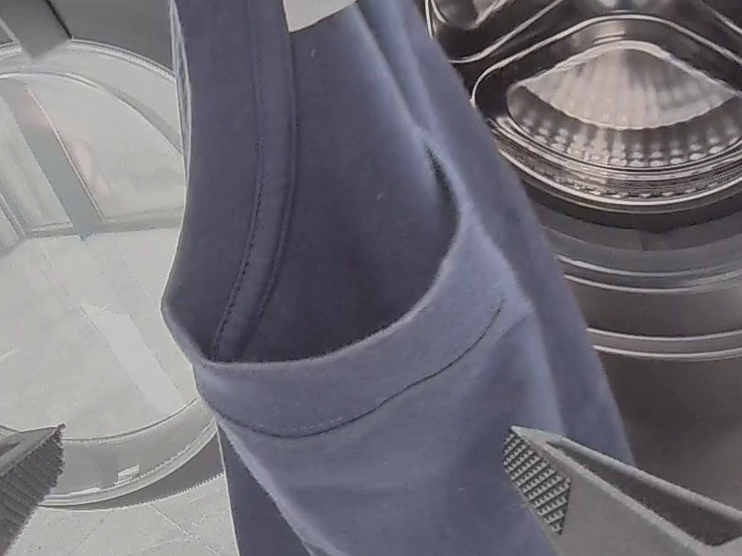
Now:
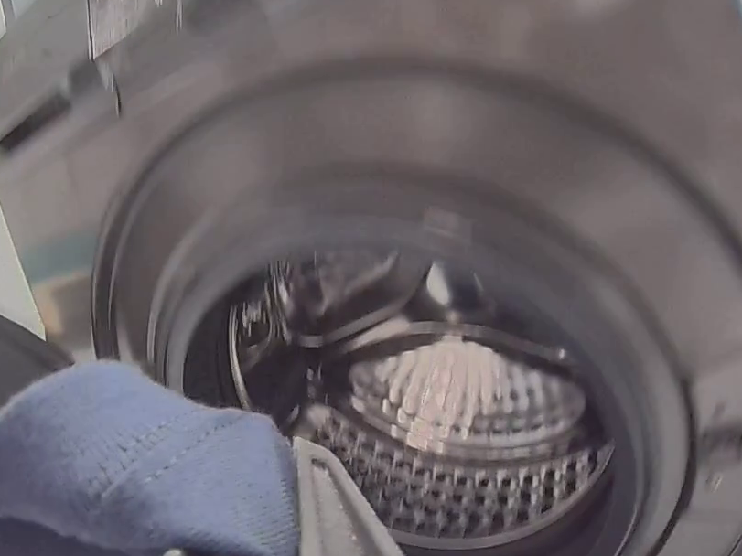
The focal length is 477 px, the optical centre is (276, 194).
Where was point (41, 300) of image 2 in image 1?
out of view
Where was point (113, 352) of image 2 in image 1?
out of view
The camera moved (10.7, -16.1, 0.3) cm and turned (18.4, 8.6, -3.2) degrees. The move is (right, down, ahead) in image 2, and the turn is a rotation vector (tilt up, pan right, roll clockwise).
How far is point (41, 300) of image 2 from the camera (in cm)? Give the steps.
In image 1: out of view, so can't triangulate
Depth ≈ 39.7 cm
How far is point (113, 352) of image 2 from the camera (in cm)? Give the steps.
In image 1: out of view, so can't triangulate
Depth ≈ 36.4 cm
